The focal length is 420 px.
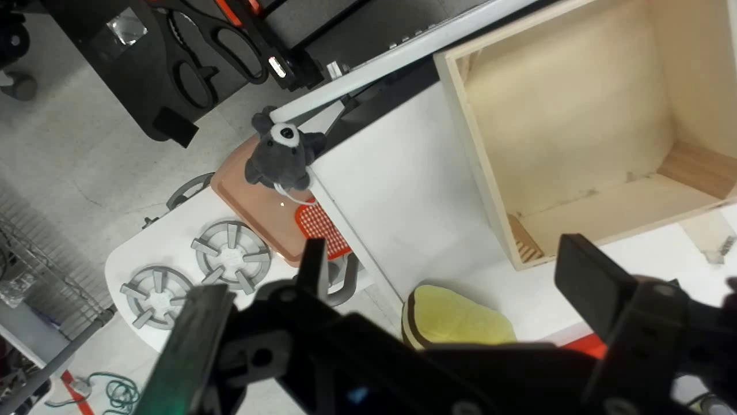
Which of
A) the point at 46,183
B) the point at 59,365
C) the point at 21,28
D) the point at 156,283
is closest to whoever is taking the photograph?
the point at 21,28

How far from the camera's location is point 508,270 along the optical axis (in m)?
0.318

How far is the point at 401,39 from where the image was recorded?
1.035 meters

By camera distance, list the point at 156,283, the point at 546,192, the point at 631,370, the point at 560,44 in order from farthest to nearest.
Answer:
the point at 156,283
the point at 546,192
the point at 560,44
the point at 631,370

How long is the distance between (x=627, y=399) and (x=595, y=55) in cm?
24.5

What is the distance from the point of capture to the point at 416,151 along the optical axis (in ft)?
0.956

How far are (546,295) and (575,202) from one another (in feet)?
0.263

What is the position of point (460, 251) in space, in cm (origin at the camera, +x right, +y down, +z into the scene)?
(6.9, 3.3, 31.4)

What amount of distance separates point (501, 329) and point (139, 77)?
400mm

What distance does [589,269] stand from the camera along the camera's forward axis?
0.139m

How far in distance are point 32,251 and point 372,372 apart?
1.595 m

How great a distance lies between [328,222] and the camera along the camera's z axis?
2.314 feet

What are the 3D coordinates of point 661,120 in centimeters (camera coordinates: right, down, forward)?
(18.7, -5.5, 26.9)

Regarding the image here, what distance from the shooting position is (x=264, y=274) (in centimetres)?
76.5

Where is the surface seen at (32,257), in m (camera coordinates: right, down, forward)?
(-1.030, 0.153, 1.300)

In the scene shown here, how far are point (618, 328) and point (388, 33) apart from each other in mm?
1042

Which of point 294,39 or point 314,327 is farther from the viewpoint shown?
point 294,39

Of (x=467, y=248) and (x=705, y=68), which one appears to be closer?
(x=705, y=68)

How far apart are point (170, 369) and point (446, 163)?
0.235 metres

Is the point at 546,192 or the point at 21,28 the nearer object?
the point at 546,192

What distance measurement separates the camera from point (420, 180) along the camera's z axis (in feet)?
0.978

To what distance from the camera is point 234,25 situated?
384mm

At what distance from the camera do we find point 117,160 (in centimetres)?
120.7
